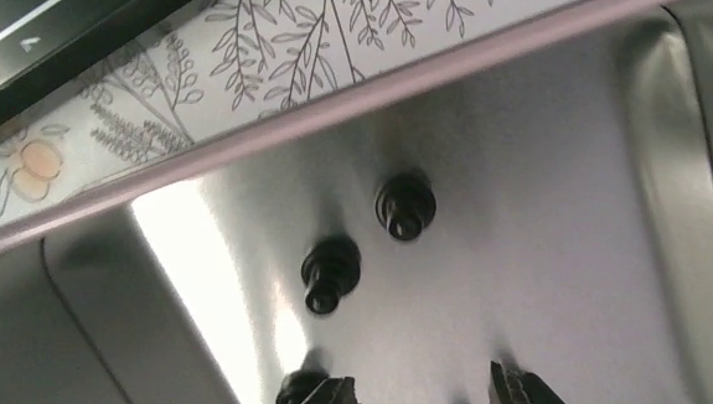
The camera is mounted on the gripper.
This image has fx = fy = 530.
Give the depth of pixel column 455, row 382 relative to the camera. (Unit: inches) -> Maybe 6.2 in.
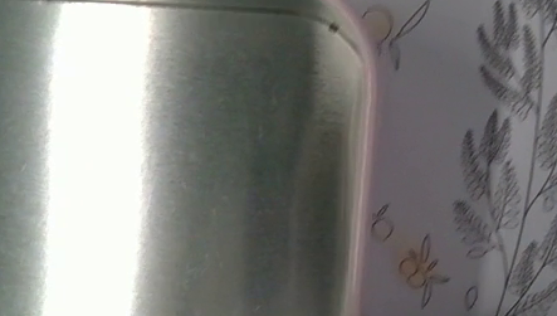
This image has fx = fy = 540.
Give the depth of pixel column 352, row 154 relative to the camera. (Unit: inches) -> Maybe 5.3 in.
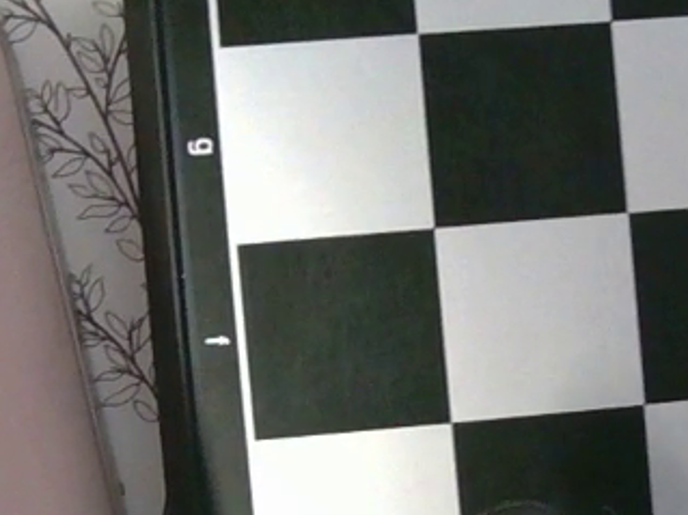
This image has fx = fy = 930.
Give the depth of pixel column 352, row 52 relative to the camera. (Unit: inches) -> Maybe 6.1 in.
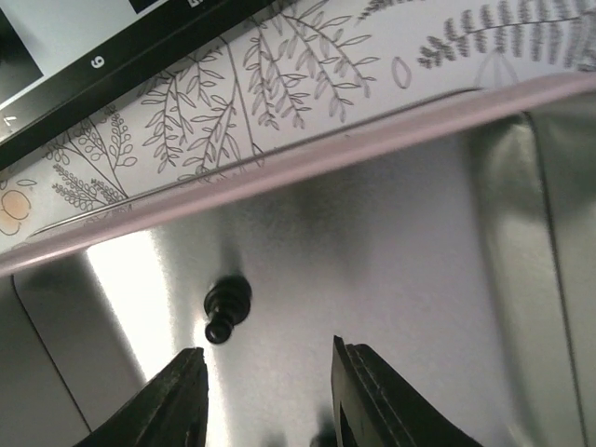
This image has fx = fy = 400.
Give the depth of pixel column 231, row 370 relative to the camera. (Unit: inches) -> Maybe 5.8 in.
